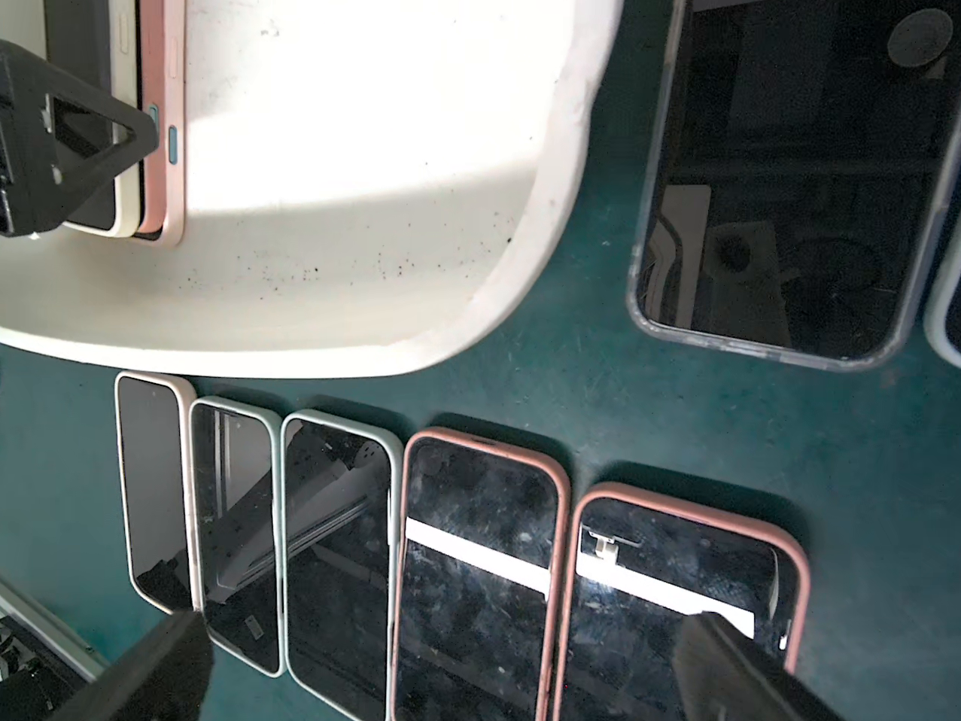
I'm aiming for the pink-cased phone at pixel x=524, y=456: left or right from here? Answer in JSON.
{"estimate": "right"}

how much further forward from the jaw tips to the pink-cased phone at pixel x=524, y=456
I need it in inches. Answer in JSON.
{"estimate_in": 4.1}

